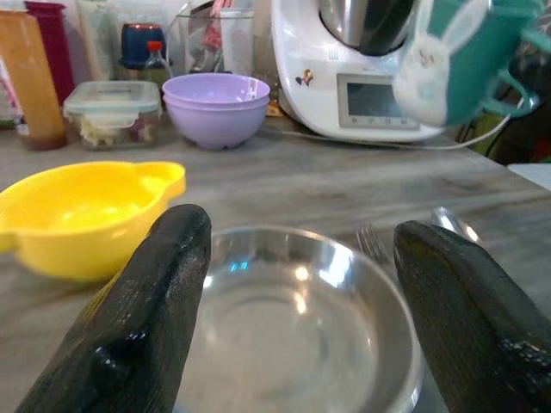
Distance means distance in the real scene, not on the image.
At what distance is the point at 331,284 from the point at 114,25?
1.936 ft

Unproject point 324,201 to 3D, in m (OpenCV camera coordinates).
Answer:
(0.047, -0.002, 0.366)

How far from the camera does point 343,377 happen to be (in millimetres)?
185

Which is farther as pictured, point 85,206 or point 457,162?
point 457,162

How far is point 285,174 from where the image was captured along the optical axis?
1.376 ft

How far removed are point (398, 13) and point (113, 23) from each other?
0.458m

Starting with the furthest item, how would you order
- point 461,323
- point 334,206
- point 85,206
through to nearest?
point 334,206 > point 85,206 > point 461,323

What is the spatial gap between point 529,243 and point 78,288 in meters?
0.378

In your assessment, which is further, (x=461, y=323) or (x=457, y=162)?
(x=457, y=162)

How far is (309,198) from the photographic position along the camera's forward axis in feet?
1.218

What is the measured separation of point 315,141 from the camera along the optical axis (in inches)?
20.69

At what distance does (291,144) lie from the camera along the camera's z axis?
20.02 inches

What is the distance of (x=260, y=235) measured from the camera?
0.825 feet

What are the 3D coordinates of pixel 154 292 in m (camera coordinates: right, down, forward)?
(-0.022, 0.016, 0.062)

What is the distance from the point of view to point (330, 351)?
0.657 ft

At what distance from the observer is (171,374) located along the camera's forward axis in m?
0.070

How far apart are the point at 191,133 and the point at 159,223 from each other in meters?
0.382

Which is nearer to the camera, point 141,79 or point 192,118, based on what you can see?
point 192,118

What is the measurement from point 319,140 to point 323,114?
0.157ft

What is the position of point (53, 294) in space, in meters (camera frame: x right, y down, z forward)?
(-0.150, 0.061, 0.230)

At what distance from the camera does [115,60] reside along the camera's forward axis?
1.993 feet

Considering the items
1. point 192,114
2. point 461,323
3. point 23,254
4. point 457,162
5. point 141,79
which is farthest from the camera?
point 141,79

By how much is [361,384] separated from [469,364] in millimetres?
130
